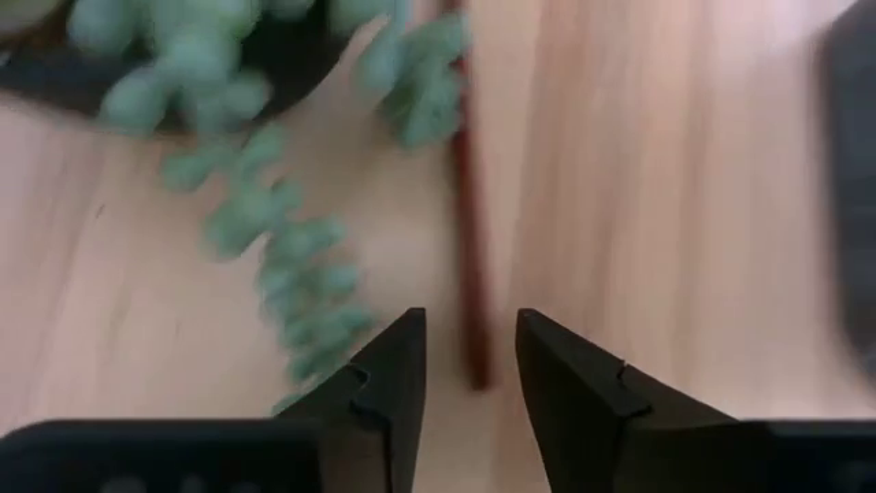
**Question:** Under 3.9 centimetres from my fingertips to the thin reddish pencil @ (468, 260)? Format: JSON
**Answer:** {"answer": true}

